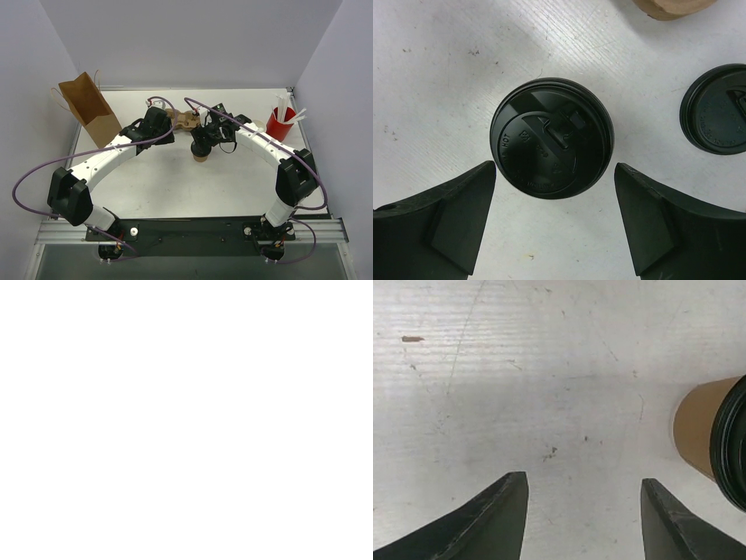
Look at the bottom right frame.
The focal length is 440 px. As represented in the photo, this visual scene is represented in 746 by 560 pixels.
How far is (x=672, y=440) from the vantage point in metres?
0.320

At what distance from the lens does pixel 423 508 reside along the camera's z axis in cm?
28.9

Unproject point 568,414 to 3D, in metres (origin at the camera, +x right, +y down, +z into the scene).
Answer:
(0.007, -0.003, 0.302)

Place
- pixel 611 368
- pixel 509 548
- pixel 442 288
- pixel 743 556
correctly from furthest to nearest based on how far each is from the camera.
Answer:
1. pixel 611 368
2. pixel 442 288
3. pixel 509 548
4. pixel 743 556

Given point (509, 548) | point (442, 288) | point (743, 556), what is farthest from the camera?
point (442, 288)

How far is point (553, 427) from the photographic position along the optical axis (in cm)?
30.1

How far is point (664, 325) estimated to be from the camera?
0.310 metres

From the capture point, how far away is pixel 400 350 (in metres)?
0.278

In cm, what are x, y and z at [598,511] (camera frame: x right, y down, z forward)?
(2.8, 6.6, 31.4)

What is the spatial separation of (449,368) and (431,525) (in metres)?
0.197

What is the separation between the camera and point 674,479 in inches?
12.72

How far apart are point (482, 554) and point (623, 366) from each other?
0.228m

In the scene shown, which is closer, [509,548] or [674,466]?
[509,548]

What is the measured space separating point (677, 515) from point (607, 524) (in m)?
0.220

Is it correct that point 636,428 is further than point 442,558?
Yes

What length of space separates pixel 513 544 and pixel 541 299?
19.7 centimetres

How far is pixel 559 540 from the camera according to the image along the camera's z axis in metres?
0.310

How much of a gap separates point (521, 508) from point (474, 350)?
162mm

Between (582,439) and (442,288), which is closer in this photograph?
(442,288)

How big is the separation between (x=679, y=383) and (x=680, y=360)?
1.6 cm

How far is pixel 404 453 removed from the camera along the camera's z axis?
28.4cm

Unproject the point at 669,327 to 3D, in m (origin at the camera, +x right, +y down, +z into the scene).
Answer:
(0.078, -0.066, 0.311)

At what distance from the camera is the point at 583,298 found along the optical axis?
0.297 m
